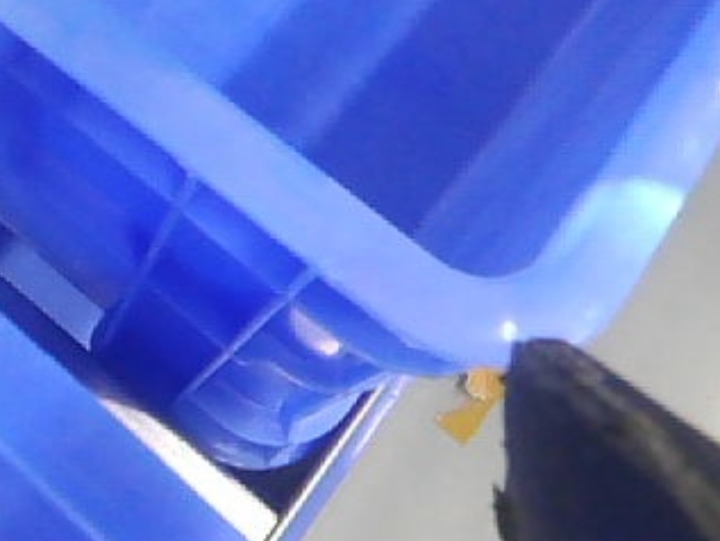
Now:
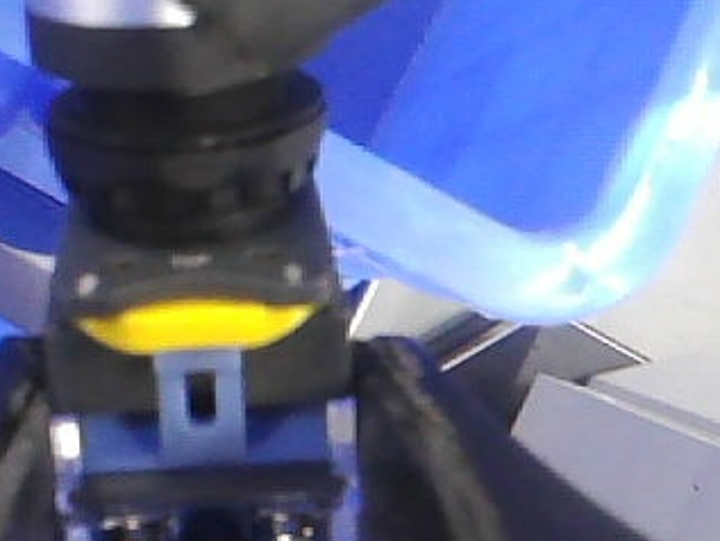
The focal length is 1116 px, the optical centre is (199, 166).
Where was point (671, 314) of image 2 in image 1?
out of view
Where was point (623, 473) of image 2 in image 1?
out of view
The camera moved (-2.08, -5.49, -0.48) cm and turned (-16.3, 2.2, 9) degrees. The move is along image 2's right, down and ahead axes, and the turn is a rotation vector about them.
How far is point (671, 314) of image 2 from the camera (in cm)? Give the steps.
Match in image 1: out of view, so can't triangulate
Depth ≈ 115.5 cm
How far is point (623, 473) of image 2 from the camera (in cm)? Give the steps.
Match in image 1: out of view, so can't triangulate
Depth ≈ 92.2 cm
